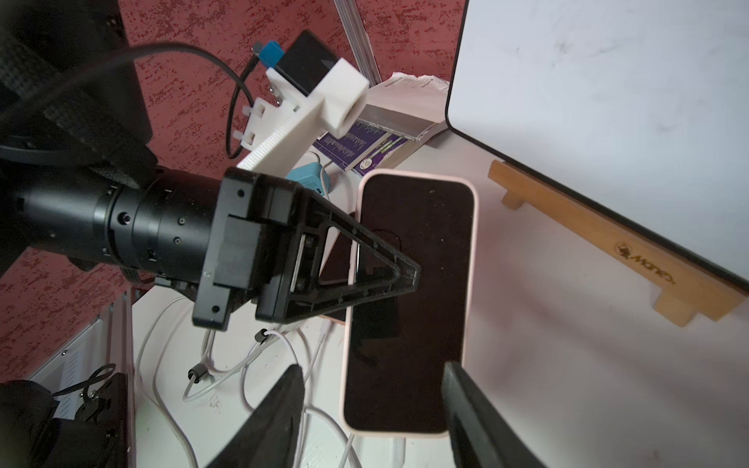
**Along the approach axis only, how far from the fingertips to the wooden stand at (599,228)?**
Something like 0.120 metres.

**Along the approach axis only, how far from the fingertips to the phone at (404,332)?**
Something like 0.056 metres.

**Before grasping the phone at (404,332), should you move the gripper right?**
yes

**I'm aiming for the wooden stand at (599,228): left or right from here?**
Hmm, right.

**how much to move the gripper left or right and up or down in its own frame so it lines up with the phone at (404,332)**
Move the gripper 0.020 metres to the right and 0.036 metres down.

